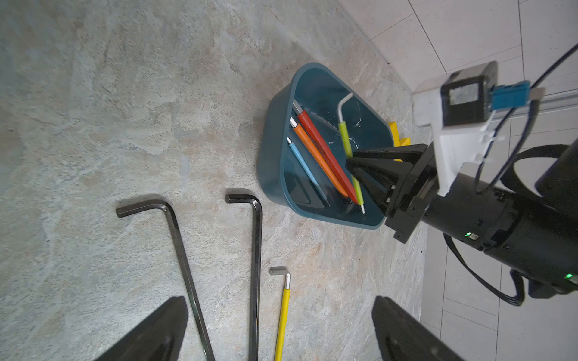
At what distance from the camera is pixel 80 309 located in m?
0.157

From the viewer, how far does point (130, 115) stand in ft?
0.565

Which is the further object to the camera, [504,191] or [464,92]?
[504,191]

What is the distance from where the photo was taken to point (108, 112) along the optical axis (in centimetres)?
16.4

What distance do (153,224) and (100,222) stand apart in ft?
0.121

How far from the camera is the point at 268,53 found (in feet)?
0.846

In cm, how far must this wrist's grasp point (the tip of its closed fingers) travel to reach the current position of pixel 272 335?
23.0

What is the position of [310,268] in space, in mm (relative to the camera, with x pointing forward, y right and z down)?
(321, 47, 118)

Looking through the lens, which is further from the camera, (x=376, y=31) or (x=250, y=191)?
(x=376, y=31)

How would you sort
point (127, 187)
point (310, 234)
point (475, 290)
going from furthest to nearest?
point (475, 290)
point (310, 234)
point (127, 187)

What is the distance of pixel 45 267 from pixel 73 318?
4.3 centimetres

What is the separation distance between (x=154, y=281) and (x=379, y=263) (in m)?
0.447

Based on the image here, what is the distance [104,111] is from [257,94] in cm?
15.1

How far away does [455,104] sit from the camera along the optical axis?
0.151 meters

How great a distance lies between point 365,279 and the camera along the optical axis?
428 millimetres

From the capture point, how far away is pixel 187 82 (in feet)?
0.655

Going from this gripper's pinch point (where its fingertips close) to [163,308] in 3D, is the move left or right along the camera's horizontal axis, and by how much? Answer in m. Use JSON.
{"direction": "left", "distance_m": 0.048}

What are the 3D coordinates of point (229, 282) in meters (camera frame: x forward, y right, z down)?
(0.235, -0.059, 0.101)

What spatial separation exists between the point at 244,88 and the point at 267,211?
0.144 meters

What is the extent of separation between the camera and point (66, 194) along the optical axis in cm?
15.0

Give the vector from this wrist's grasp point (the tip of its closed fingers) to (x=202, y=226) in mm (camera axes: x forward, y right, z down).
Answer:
(118, -83, -14)

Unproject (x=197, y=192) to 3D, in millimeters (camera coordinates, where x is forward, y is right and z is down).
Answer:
(209, -86, 3)

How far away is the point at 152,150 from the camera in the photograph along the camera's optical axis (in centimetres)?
18.3

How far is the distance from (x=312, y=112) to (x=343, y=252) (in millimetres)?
241

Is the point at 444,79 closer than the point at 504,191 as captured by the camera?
Yes

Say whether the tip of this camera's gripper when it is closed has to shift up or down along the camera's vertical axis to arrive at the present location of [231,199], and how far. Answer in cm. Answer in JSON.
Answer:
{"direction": "up", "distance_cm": 4.0}

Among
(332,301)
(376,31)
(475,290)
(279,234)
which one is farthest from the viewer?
(475,290)
